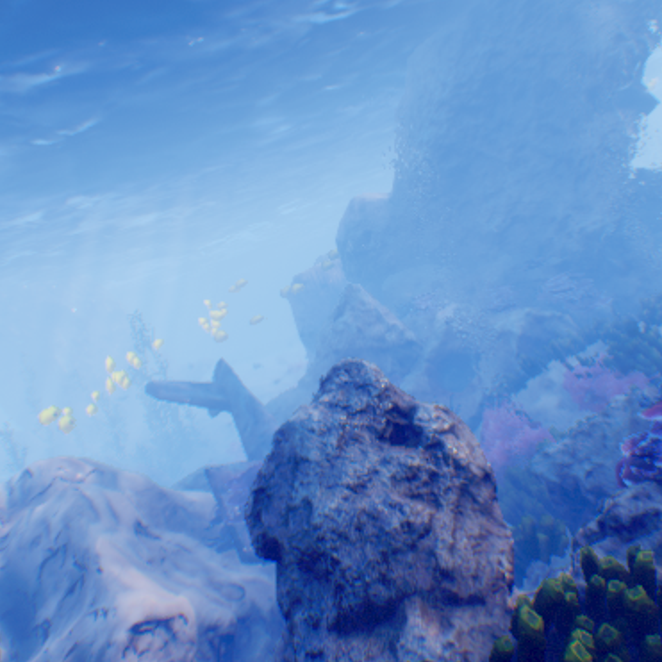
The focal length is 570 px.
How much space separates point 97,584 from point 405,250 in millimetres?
16550

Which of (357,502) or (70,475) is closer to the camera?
(357,502)

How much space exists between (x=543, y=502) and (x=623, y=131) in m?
13.6

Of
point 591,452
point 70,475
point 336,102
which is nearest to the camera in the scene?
point 591,452

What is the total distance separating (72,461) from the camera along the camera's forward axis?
12434 mm

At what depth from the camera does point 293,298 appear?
27551mm

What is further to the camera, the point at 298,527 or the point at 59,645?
the point at 59,645

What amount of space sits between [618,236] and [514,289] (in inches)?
153

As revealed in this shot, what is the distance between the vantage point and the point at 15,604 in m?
10.3

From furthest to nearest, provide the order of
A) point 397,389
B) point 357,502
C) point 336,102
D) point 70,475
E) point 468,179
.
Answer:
point 336,102 > point 468,179 > point 70,475 > point 397,389 > point 357,502

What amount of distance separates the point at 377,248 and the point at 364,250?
58 cm

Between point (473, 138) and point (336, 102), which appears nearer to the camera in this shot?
point (473, 138)

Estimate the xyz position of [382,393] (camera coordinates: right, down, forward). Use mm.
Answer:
(523, 561, 5745)

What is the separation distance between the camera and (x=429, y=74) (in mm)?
19620

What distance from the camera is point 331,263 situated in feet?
90.3

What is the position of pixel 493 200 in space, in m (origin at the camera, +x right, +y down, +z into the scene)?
(6.00, -4.87, 20.21)

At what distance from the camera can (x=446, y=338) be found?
719 inches

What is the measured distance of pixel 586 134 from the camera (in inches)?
702

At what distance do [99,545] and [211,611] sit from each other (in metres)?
2.00

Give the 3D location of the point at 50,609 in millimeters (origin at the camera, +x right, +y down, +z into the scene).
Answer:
(-4142, 4017, 9539)

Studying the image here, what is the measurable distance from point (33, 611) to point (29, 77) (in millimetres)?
11398

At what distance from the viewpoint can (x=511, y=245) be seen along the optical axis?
2026cm

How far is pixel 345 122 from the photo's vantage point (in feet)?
90.5
